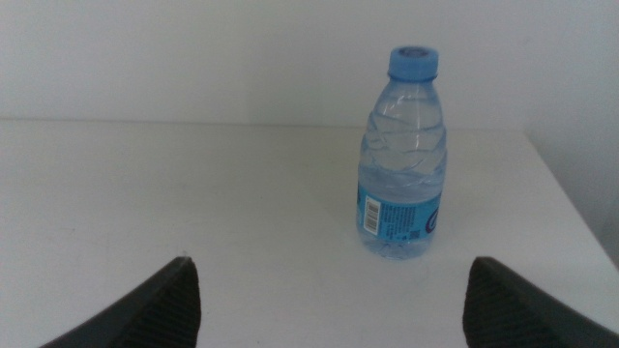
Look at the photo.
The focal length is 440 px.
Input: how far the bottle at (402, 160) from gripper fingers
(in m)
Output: 0.20 metres
